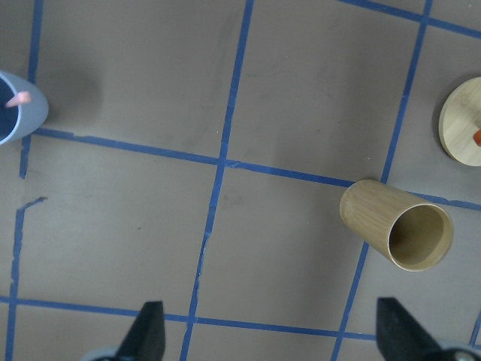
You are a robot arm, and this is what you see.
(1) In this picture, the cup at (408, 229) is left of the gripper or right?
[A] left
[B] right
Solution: [B] right
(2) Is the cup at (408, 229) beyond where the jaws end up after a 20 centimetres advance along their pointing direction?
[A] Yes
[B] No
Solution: [A] Yes
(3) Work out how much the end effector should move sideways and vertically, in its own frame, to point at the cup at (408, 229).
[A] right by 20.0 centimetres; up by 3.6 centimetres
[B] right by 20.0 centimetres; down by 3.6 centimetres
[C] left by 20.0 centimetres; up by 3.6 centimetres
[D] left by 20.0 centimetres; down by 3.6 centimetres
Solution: [B] right by 20.0 centimetres; down by 3.6 centimetres
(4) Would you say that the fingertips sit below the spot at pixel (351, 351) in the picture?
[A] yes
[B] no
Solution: [B] no
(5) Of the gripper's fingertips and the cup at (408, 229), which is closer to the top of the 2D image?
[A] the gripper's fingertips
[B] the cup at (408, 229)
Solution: [B] the cup at (408, 229)
